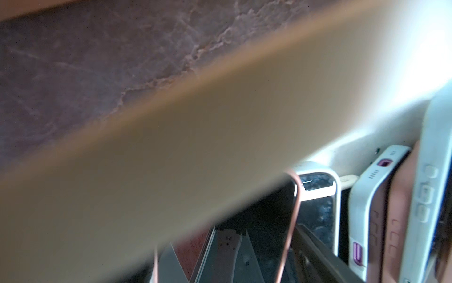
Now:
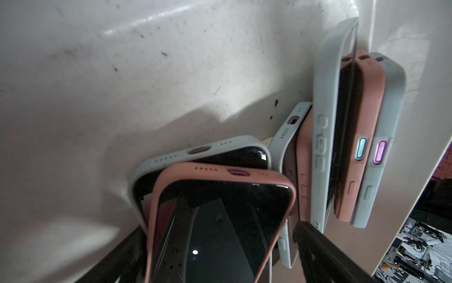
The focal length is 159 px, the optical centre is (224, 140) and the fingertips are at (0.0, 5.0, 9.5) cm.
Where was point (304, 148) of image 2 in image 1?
[400, 193]
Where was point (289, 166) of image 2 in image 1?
[376, 207]
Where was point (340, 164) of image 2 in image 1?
[446, 222]
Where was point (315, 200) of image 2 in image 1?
[410, 254]
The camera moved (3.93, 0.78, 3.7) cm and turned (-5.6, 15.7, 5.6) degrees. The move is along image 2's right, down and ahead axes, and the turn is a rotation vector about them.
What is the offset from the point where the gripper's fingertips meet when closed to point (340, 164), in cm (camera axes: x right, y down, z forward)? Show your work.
Same point in image 1: (446, 222)
Lens distortion: small, but non-square pixels can throw off triangulation
Estimated depth ≈ 13.6 cm
Right of the camera = (x - centre x) * depth / focal length = (340 - 224) * 13.6 / 159 = 9.9 cm
Down from the camera = (y - centre y) * depth / focal length = (164 - 140) * 13.6 / 159 = 2.1 cm
Offset = (right, down, depth) - fingertips = (9.9, 2.1, 13.6) - (0.0, 5.0, 9.5) = (9.9, -2.9, 4.1) cm
If I closed now, would that point be between the fingertips? no
